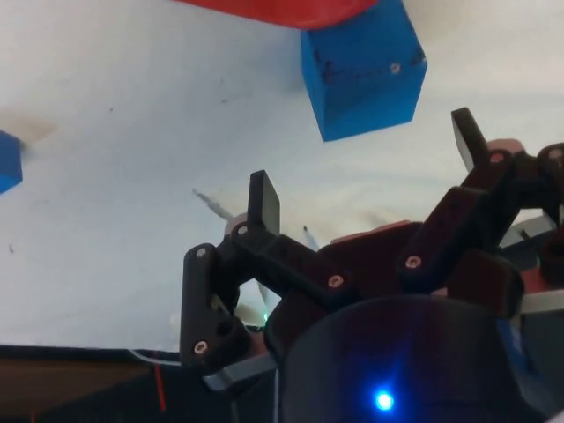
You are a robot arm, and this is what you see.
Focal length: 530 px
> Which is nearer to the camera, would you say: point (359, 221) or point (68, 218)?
point (68, 218)
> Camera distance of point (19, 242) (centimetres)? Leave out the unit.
41.6
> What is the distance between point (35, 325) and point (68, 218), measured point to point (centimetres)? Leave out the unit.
25.9
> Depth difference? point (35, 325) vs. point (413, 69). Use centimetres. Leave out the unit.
34.8
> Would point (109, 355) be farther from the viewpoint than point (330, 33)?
Yep
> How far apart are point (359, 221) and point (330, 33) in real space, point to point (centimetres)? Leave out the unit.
27.6
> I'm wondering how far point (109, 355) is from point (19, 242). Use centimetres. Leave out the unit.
64.8
